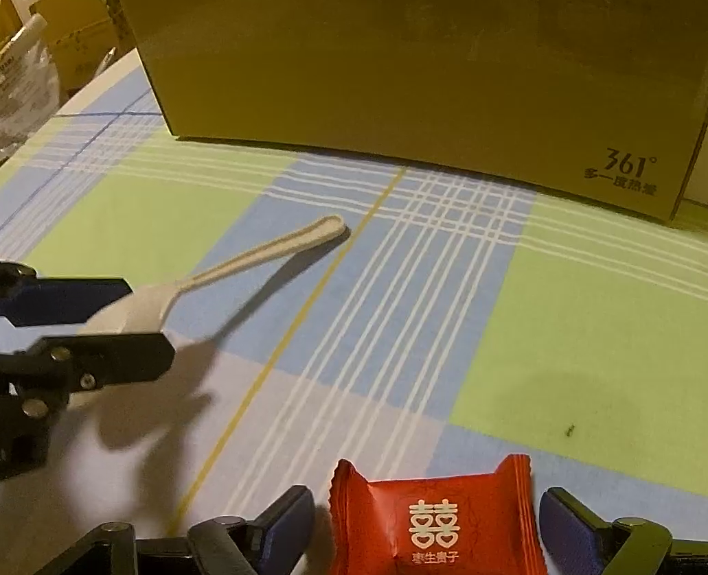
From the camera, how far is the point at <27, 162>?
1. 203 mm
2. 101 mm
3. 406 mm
3. 406 mm

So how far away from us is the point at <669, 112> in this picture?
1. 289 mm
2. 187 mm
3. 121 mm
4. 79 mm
2. 187 mm

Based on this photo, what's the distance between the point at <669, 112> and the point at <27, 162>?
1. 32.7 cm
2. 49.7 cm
2. 49.7 cm

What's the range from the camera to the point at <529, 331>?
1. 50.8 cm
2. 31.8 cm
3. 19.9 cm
3. 19.9 cm

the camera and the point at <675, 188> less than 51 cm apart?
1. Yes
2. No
1. Yes

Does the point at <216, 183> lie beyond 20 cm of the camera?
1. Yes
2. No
1. Yes

